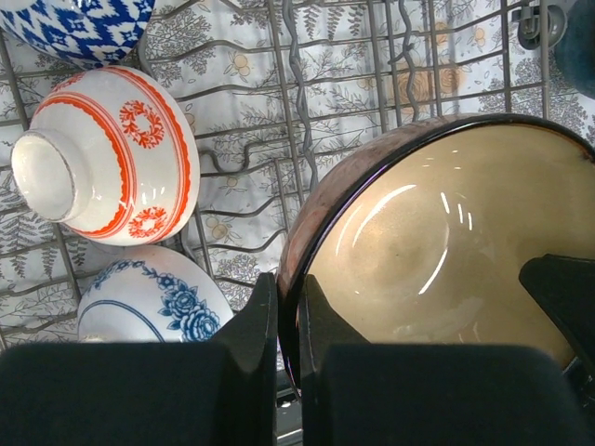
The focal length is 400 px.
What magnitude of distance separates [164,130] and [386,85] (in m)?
0.211

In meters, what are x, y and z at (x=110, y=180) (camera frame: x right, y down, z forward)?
(-0.099, -0.022, 0.210)

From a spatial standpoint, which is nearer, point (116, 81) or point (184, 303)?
point (116, 81)

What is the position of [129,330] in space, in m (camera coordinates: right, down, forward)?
(-0.097, 0.062, 0.230)

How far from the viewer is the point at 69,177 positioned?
0.671 ft

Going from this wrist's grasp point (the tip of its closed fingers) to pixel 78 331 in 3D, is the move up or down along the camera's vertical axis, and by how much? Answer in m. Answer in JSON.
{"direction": "down", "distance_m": 0.048}

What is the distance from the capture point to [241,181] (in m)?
0.327

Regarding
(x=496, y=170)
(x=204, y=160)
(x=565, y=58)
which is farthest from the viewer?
(x=565, y=58)

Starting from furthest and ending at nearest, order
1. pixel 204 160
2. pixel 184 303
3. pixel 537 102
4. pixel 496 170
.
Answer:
pixel 537 102
pixel 204 160
pixel 184 303
pixel 496 170

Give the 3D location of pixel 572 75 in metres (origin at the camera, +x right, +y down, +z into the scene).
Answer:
(0.259, -0.139, 0.373)

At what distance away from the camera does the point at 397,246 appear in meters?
0.185

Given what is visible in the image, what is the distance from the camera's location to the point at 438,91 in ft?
1.192

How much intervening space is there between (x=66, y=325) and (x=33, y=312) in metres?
0.024

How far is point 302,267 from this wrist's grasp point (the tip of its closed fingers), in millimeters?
35

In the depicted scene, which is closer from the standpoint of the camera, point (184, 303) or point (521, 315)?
point (521, 315)

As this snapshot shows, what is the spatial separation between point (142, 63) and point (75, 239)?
0.450ft

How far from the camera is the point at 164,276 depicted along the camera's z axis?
0.245 m

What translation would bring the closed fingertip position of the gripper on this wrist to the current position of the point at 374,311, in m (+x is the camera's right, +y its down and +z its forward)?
(0.037, 0.021, 0.037)

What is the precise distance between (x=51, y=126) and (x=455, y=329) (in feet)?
0.745

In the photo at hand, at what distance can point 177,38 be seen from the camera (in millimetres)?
294

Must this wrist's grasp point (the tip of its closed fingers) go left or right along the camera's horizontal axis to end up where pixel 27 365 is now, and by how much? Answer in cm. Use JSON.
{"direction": "left", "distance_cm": 2.1}

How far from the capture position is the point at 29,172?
212 millimetres

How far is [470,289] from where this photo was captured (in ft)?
0.608

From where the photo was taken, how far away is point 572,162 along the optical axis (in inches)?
5.43

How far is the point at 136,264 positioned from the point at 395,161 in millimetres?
195

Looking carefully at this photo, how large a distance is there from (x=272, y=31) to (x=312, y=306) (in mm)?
267

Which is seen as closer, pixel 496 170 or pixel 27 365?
pixel 27 365
